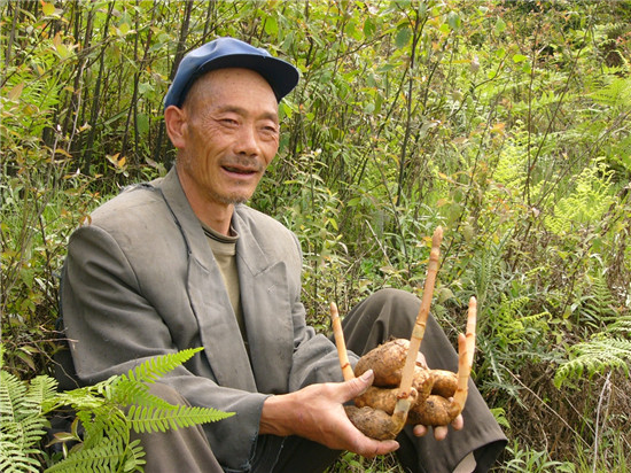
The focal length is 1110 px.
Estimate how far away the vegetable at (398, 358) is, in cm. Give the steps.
Endpoints: (437, 226), (436, 428)
Actual size: about 26.1 cm
Size in pixels = sqrt((437 - 436)^2 + (428 - 226)^2) = 202 px
Depth = focal length * actual size / size in pixels = 1110 * 26.1 / 202 = 143.4 cm
